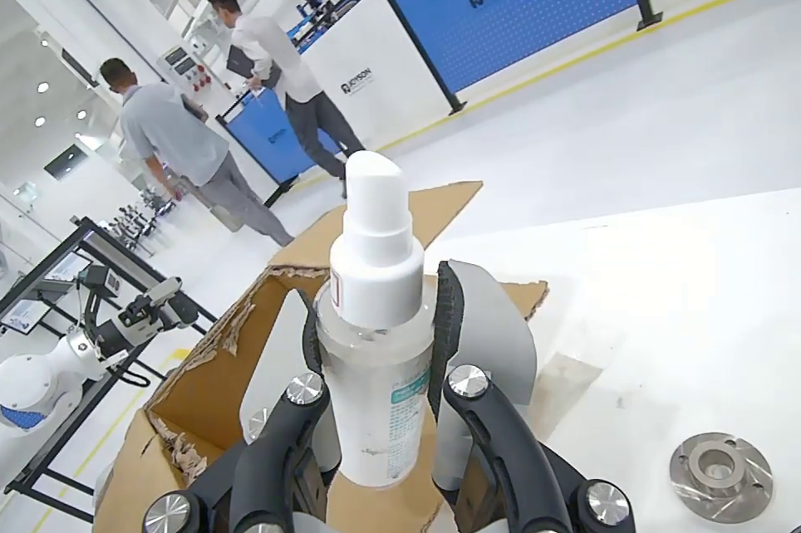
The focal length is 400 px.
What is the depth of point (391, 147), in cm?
365.5
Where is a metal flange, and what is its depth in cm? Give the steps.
Pixel: (720, 476)
Edge pixels: (670, 478), (773, 478)
Apparent size = 773 - 670 = 103 px
True size ≈ 5.9 cm
Depth = focal length * true size / apparent size = 400 * 5.9 / 103 = 22.9 cm
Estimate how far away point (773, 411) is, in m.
0.25
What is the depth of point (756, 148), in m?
1.21
